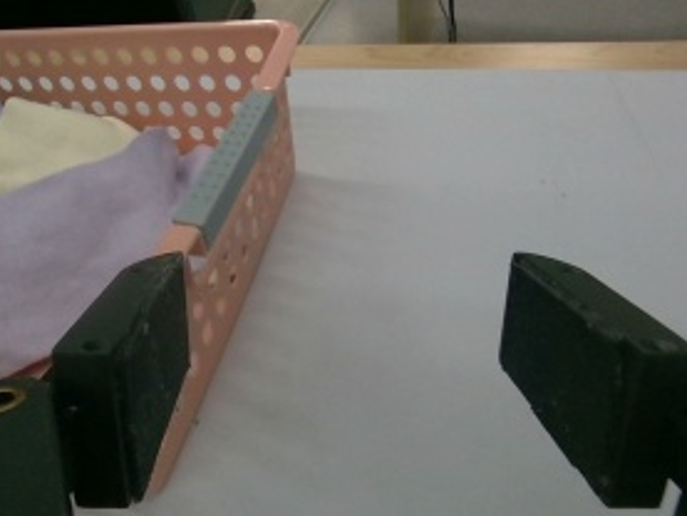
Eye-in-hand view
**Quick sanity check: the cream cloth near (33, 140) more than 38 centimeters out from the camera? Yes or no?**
no

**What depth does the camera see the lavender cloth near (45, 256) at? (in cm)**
around 23.7 centimeters

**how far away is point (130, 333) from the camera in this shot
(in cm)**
around 7.0 centimeters

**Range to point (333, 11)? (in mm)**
around 2165 millimeters

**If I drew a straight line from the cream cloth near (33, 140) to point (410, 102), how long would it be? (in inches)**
around 8.8 inches

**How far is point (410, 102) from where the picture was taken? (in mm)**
around 352 millimeters

